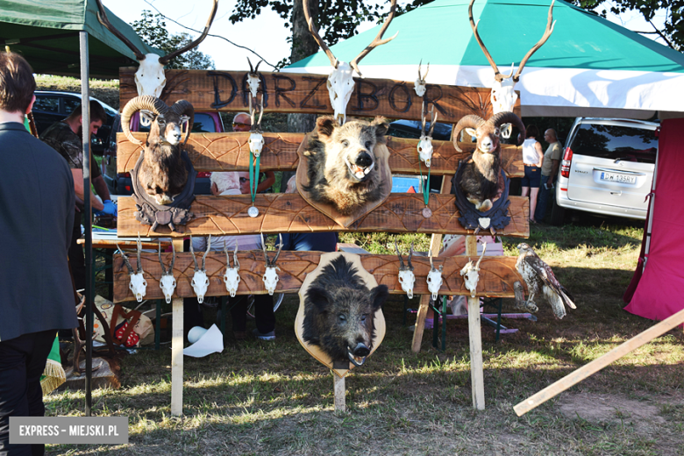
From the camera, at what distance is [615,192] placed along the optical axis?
28.0ft

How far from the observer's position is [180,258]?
10.6 feet

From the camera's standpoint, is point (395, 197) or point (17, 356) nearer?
point (17, 356)

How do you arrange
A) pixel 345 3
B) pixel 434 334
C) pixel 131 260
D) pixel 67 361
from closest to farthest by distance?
1. pixel 131 260
2. pixel 67 361
3. pixel 434 334
4. pixel 345 3

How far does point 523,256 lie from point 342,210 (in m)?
1.28

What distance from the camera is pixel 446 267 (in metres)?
3.48

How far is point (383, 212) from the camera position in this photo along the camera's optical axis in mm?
3367

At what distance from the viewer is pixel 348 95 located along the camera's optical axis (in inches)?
131

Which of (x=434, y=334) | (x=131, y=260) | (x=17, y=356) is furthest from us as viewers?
(x=434, y=334)

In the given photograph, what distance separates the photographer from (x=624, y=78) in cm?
382

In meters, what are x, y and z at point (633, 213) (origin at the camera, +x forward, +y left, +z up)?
(8.42, -4.99, 0.25)

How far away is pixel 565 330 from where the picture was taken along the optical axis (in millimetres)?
5113

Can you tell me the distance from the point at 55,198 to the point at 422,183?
230 cm

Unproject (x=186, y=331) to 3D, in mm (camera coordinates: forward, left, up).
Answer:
(4602, 1456, -964)

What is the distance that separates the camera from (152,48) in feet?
17.1

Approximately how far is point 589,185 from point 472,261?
6472 mm

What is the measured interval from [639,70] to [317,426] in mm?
3616

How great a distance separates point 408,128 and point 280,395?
20.6 ft

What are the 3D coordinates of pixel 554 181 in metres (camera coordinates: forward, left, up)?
(10.39, -4.49, 0.97)

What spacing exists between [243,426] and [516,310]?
3807 millimetres

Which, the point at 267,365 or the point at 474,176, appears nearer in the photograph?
the point at 474,176

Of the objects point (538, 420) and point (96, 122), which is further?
point (96, 122)

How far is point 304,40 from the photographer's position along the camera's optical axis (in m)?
8.17
